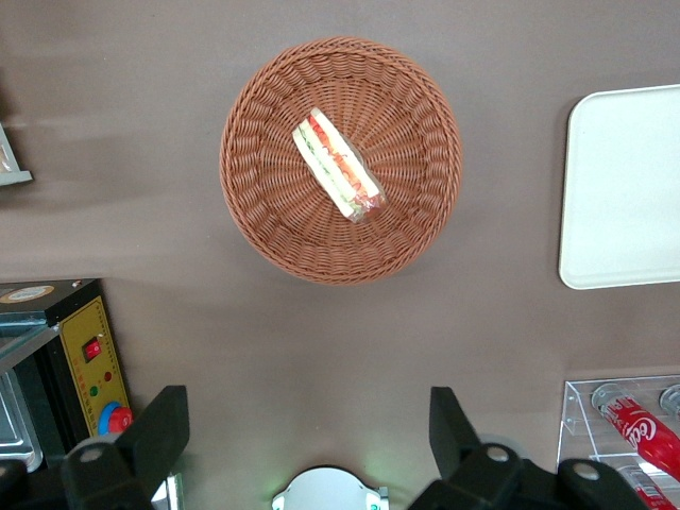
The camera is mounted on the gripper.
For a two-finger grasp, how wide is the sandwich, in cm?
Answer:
roughly 5.3 centimetres
